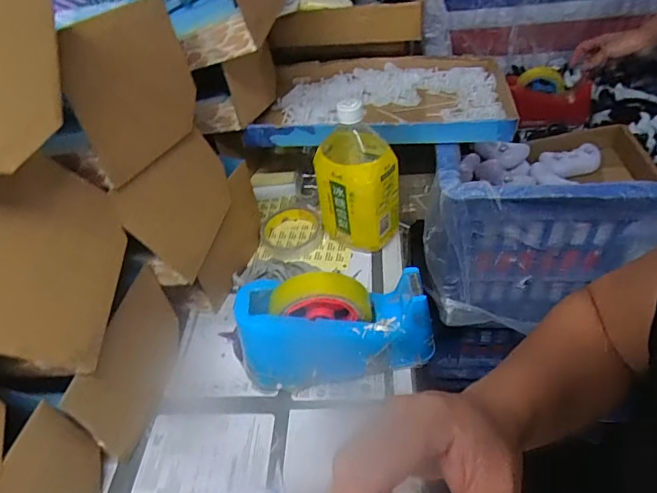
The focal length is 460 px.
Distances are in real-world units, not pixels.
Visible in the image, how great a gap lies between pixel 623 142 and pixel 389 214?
0.696m

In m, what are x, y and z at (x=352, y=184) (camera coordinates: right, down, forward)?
(0.029, -0.073, 0.538)

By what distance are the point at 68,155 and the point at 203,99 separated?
0.816ft

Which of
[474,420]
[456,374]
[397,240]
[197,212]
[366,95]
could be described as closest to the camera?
[474,420]

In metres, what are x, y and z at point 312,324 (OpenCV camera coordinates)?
(-0.016, 0.077, 0.450)

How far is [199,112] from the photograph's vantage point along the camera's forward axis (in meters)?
0.610

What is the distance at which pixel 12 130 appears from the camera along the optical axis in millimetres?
294

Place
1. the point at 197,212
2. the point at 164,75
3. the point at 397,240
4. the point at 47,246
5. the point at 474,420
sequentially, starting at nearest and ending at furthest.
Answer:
1. the point at 474,420
2. the point at 47,246
3. the point at 164,75
4. the point at 197,212
5. the point at 397,240

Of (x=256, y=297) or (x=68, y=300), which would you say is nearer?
(x=68, y=300)

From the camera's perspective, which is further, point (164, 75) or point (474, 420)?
point (164, 75)

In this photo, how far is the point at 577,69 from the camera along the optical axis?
3.615 feet

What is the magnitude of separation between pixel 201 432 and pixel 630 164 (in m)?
0.974

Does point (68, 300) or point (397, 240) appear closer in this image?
point (68, 300)

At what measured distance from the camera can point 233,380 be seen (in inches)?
20.22

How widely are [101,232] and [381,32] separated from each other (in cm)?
50.6

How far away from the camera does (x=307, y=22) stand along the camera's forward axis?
69.0 centimetres

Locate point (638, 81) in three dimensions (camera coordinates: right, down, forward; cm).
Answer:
(79.0, -42.0, 114.8)

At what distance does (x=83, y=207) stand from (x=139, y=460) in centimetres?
26.1

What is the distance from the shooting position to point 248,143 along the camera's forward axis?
637 mm

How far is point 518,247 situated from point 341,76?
0.385 meters

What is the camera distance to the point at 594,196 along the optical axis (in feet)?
1.726

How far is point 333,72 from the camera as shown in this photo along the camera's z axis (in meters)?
0.738

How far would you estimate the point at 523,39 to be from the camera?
3.841 ft
